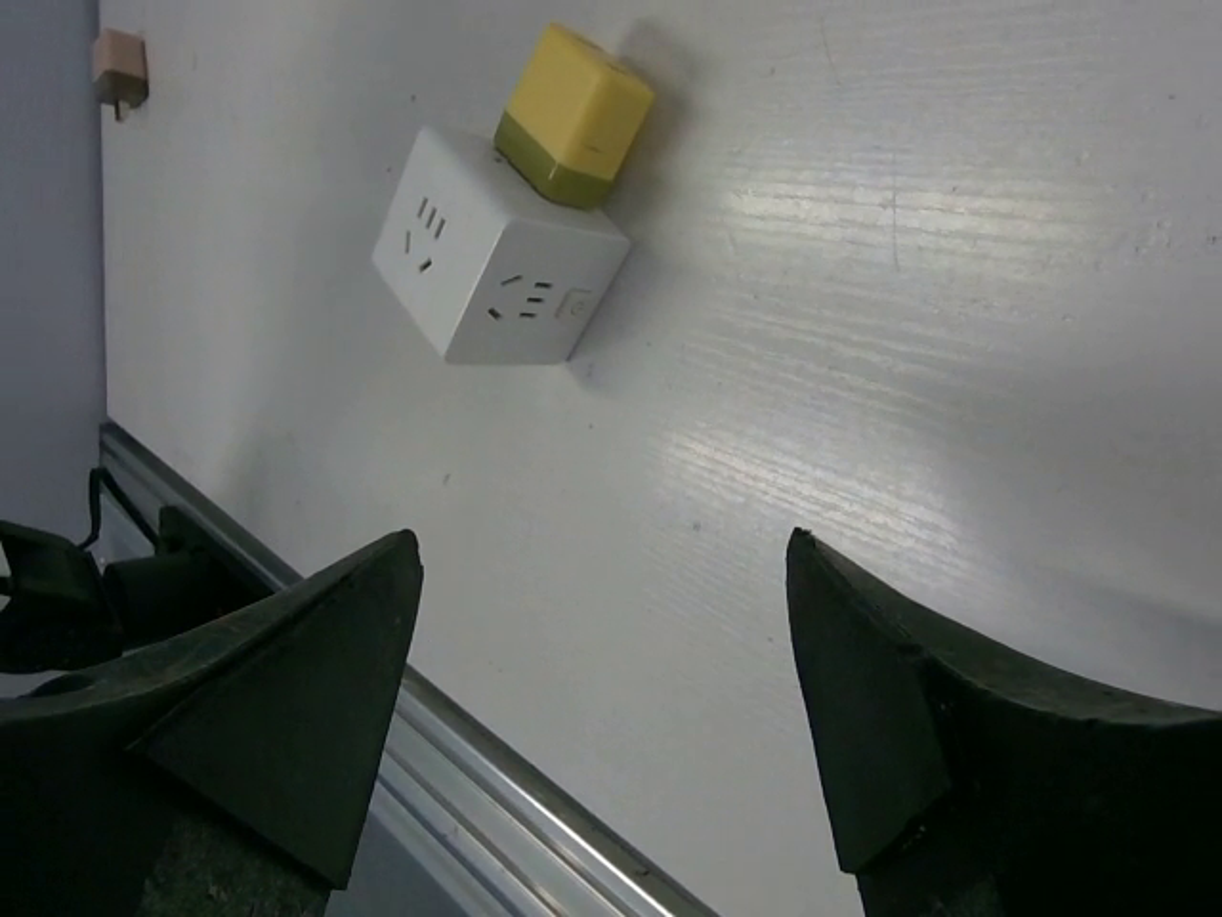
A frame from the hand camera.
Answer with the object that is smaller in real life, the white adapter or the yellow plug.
The yellow plug.
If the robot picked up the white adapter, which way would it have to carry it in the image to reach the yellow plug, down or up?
Up.
